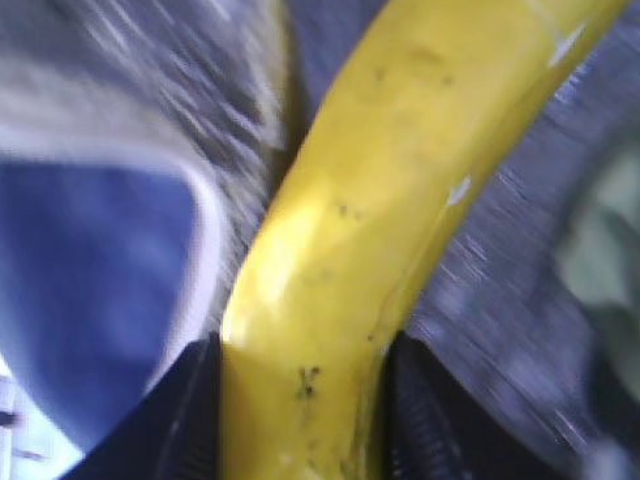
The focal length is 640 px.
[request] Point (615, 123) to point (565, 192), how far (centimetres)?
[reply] about 3.5 centimetres
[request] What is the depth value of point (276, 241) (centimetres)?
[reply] about 10.6 centimetres
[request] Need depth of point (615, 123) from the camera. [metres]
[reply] about 0.275 metres
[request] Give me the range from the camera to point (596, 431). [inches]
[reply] about 10.4 inches
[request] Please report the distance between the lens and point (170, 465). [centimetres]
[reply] about 7.7 centimetres
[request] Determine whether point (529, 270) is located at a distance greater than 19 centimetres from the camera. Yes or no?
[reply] yes
